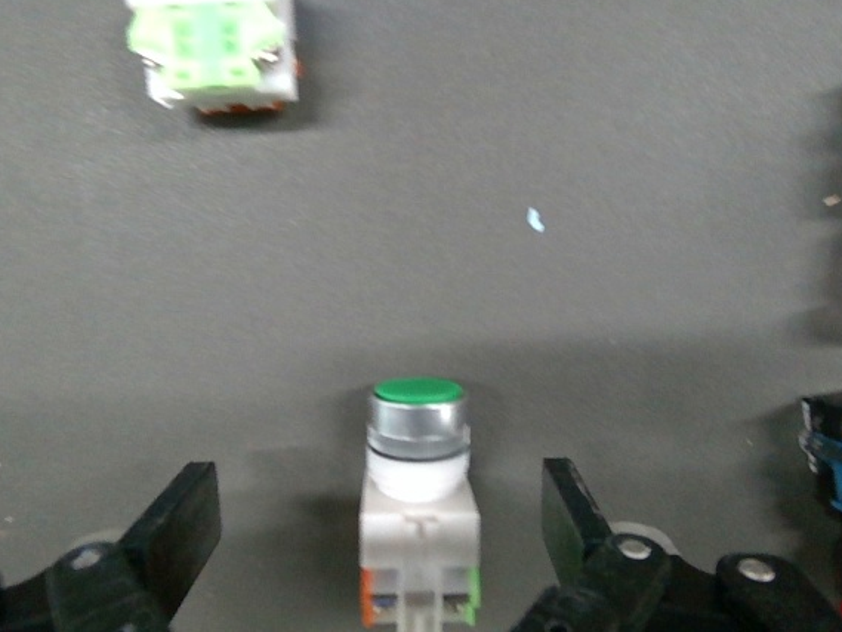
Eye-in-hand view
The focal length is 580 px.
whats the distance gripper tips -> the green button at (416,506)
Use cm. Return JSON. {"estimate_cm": 1.7}
